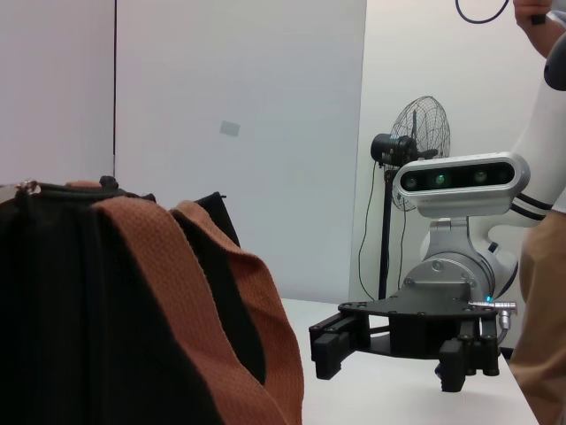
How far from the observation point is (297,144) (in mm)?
836

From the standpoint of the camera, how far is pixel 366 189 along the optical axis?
2.782 m

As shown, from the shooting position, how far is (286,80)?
2.719 ft

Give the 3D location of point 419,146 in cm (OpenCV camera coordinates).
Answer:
(70.1, -33.6, 265.9)

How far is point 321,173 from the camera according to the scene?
83.4 cm

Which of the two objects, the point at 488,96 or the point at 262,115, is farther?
the point at 488,96

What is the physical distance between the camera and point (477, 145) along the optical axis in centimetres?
261.8

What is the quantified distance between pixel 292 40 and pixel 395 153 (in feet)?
6.121

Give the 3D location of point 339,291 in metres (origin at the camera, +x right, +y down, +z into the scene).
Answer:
(0.097, 0.121, 0.846)

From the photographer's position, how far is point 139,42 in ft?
2.853

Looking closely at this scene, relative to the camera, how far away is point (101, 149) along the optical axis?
0.867 meters

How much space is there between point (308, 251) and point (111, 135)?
37.6 cm

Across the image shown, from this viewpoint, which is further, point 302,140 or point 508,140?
point 508,140

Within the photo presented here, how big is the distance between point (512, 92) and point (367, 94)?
673 mm

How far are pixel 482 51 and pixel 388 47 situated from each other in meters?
0.435

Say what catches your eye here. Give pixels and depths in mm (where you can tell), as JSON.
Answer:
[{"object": "bag", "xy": [80, 310]}, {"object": "standing fan", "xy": [417, 133], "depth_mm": 2653}]

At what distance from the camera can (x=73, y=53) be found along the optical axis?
2.547 feet
